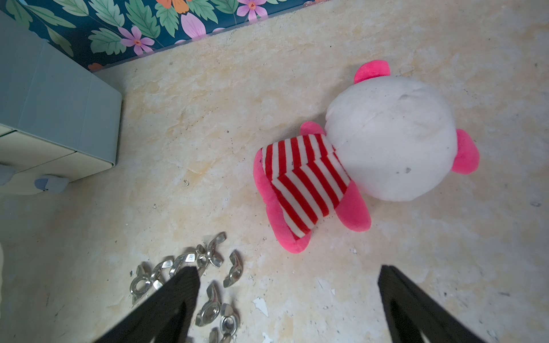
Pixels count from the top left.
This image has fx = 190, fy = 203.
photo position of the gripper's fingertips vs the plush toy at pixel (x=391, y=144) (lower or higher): lower
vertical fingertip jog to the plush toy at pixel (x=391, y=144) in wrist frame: up by 3.6 cm
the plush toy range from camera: 15.0 cm
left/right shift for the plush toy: right by 8.6 cm
